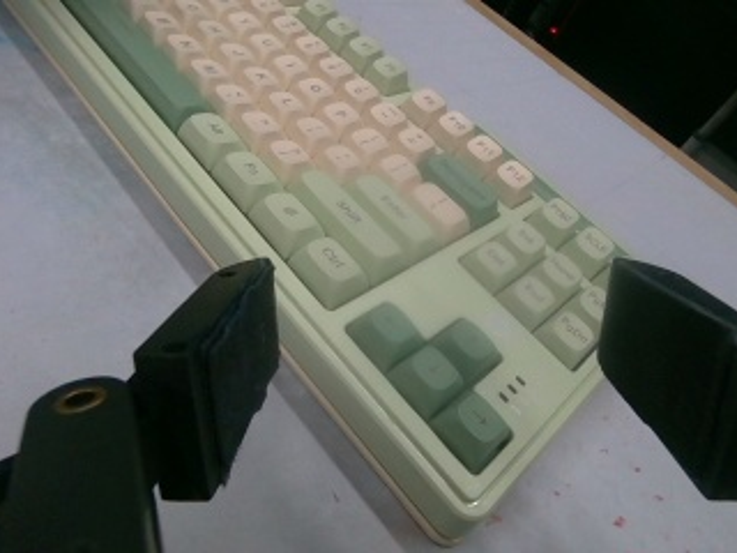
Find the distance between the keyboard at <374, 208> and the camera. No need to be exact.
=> approx. 19 cm
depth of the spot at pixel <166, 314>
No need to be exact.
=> approx. 16 cm
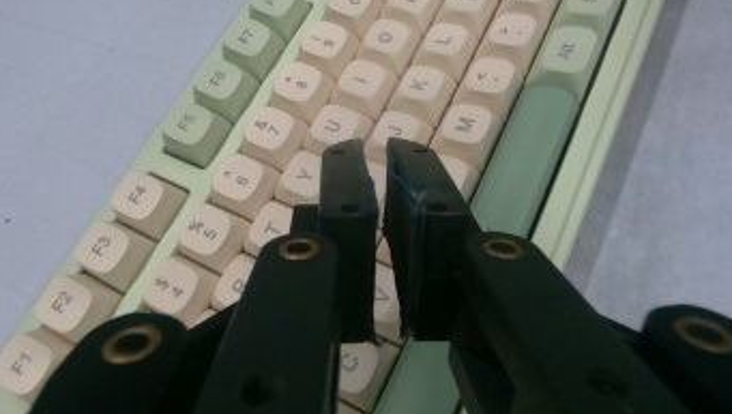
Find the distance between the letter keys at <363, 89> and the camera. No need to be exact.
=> approx. 15 cm
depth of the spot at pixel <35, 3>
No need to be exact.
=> approx. 27 cm
